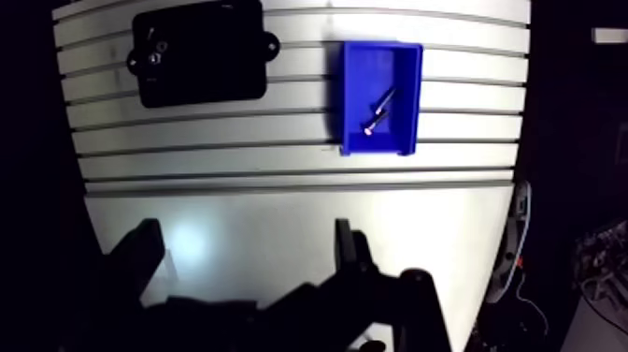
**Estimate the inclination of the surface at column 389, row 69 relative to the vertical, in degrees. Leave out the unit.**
88

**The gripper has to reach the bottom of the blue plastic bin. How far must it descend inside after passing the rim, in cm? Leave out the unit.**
7.3

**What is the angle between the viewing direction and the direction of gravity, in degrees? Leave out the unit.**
22

